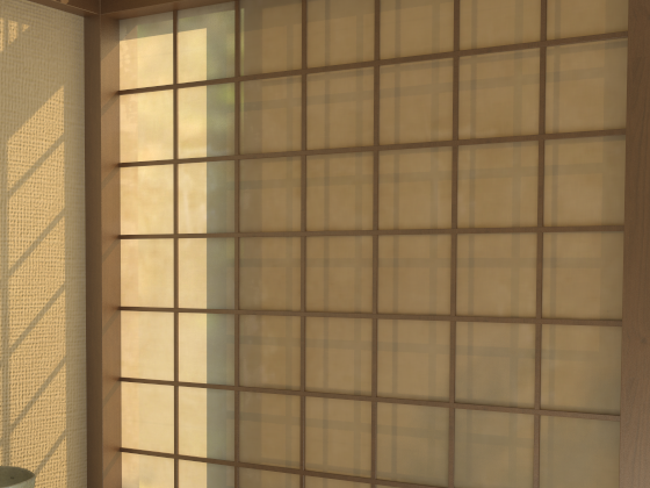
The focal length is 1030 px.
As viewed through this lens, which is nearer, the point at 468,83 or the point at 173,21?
the point at 468,83

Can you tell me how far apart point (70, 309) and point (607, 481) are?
6.09 ft

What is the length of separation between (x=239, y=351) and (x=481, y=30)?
1251mm

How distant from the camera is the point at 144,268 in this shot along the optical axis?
140 inches

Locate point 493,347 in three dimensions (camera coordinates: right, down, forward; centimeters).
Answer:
(48, 29, 289)

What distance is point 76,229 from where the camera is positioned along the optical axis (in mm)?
3541

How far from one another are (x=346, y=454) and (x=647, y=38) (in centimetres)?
146

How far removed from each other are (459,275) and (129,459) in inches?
55.6

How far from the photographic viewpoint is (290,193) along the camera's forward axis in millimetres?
3252

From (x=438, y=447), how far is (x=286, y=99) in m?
1.18

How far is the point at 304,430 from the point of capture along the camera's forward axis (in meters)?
3.20

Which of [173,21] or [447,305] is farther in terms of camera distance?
[173,21]

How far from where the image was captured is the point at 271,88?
10.8 ft

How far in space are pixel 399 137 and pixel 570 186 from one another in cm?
54

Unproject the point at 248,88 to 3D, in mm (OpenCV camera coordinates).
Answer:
(-244, -494, 3346)

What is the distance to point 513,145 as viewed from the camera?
2.87 m

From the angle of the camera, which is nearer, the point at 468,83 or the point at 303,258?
the point at 468,83

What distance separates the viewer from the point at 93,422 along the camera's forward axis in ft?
11.6

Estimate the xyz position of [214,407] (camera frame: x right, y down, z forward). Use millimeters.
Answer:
(-369, 542, 3390)

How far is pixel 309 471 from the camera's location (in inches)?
125

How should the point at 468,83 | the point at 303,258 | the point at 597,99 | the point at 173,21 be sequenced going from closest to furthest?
the point at 597,99 < the point at 468,83 < the point at 303,258 < the point at 173,21

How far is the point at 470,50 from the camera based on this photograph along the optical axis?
294 cm

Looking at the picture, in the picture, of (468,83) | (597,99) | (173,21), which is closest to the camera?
(597,99)
